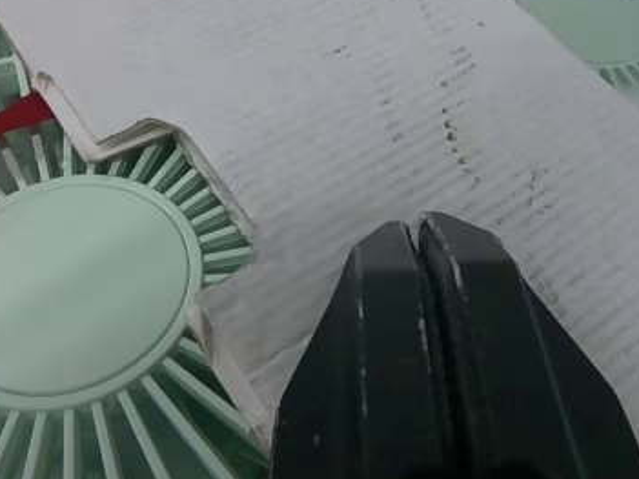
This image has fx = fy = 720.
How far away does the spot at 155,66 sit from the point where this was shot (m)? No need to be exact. 0.12
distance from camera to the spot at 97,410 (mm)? 98
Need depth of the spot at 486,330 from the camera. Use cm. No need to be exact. 7
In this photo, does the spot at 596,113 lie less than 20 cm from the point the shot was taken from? yes
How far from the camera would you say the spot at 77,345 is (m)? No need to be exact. 0.10
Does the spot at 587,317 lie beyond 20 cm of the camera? no
